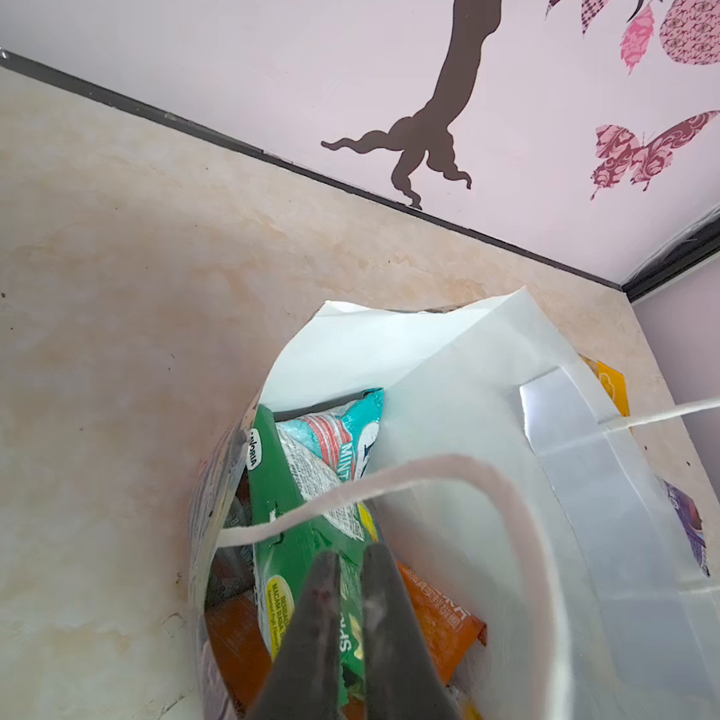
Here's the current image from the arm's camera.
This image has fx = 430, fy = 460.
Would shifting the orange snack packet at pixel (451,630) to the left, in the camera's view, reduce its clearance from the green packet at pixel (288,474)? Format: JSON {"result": "yes"}
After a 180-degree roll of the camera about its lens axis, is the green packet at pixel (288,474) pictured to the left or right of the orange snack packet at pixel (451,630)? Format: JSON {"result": "right"}
